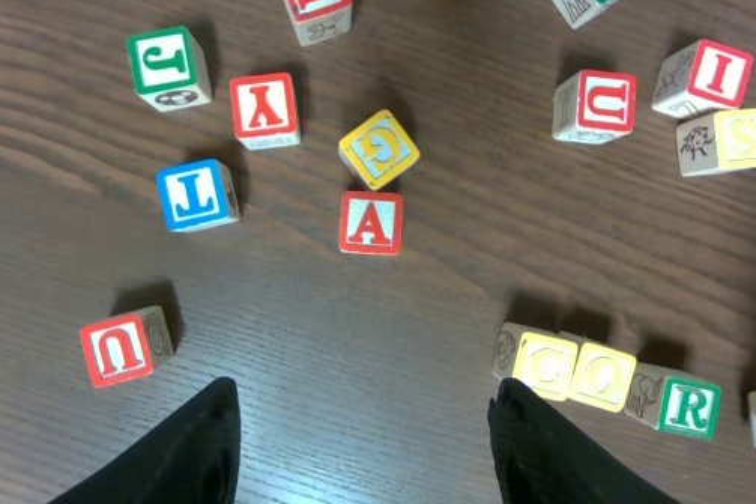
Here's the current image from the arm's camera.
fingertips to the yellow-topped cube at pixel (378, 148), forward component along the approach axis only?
6.5 inches
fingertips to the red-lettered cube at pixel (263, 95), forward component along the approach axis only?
6.8 inches
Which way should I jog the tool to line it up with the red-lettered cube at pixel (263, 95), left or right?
left
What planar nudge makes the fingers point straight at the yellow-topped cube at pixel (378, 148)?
0.3 inches to the right, 0.2 inches up
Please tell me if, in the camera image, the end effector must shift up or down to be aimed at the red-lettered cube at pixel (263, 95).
up
